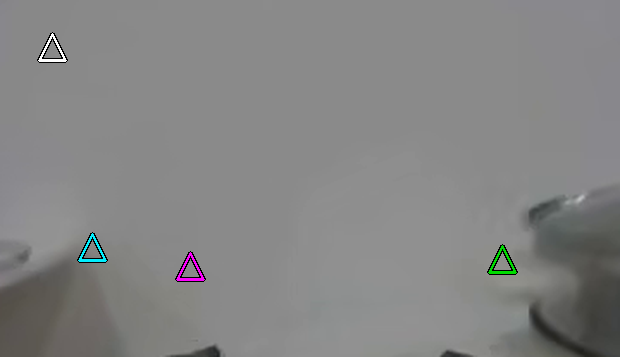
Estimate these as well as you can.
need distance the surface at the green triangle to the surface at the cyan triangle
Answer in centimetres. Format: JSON {"result_cm": 52.9}
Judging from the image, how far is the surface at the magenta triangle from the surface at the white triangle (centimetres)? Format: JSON {"result_cm": 33.3}
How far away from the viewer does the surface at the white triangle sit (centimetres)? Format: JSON {"result_cm": 74.2}
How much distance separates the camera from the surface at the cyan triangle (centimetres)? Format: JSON {"result_cm": 74.4}
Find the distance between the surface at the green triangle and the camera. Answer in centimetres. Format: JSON {"result_cm": 69.5}
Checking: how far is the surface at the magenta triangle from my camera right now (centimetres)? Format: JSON {"result_cm": 73.3}
